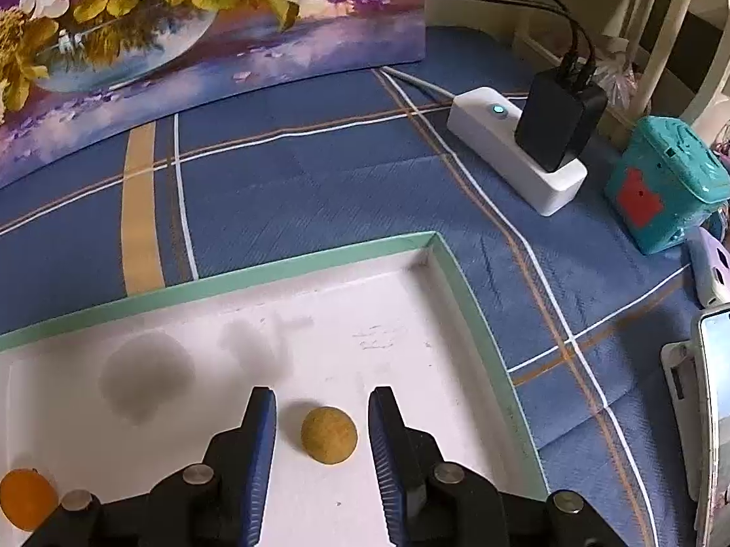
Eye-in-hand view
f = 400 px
> Would the test x > width / 2 evaluate to true for the tray @ (216,285)?
no
> Viewed in portrait after a clockwise quarter-turn, does the tray @ (216,285) lie toward the top or bottom?
top
